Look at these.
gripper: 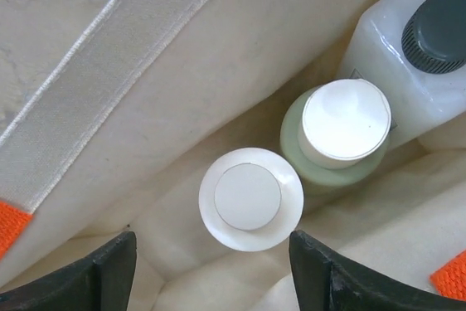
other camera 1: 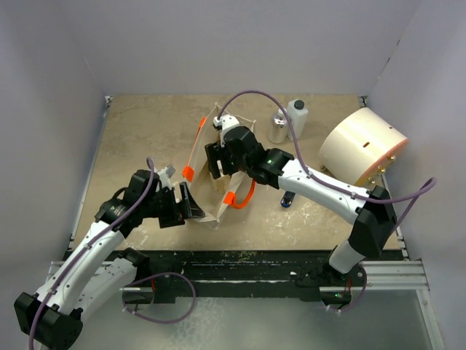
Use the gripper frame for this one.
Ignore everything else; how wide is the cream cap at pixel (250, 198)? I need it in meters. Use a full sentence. The real width of the cream cap at pixel (250, 198) is roughly 0.068 m.
